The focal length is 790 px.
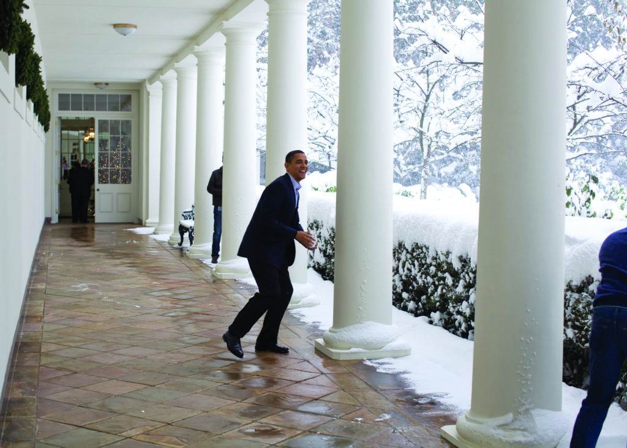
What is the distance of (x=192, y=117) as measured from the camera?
14492mm

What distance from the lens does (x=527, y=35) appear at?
3.71 m

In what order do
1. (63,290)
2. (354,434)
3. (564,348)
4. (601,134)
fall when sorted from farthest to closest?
(601,134)
(63,290)
(564,348)
(354,434)

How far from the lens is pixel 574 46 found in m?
13.1

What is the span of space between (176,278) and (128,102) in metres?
11.1

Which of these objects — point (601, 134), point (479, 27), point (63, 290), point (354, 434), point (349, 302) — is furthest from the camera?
point (479, 27)

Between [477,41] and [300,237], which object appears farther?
[477,41]

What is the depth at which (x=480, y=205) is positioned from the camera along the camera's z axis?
3961 mm

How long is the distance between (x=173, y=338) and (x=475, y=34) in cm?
932

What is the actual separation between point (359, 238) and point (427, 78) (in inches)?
413

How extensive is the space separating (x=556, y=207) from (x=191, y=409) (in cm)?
233

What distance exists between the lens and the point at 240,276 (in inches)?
397

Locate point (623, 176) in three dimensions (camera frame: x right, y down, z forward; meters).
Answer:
(6.09, -0.93, 15.48)

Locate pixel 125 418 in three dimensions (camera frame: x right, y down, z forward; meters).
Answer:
(-1.04, 1.08, 4.36)

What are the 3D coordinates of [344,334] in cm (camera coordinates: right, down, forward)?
(23, 83, 591)

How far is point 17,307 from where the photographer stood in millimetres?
6520

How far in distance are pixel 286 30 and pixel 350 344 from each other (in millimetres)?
3776

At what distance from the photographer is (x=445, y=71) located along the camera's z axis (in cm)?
1472

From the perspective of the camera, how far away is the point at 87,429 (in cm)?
416

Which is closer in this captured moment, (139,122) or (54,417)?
(54,417)

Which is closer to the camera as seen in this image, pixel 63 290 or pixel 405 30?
pixel 63 290

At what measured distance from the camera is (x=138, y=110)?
797 inches

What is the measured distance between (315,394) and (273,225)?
52.9 inches
